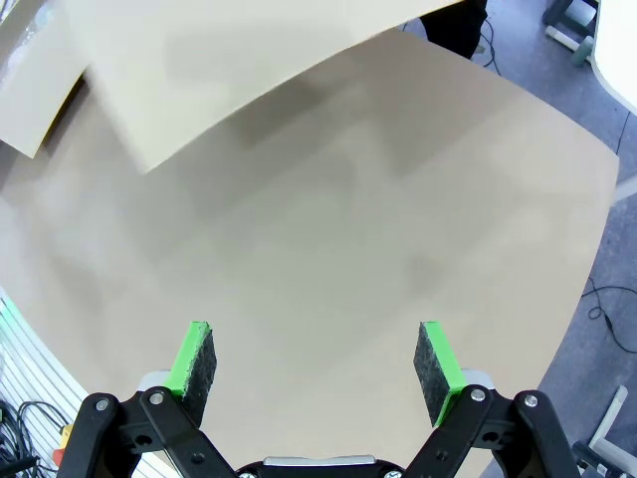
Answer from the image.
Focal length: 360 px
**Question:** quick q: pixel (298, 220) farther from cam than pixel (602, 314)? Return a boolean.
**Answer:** False

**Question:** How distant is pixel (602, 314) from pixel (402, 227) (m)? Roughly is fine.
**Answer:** ~0.98 m.

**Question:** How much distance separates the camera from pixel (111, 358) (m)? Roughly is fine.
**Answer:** ~0.38 m.

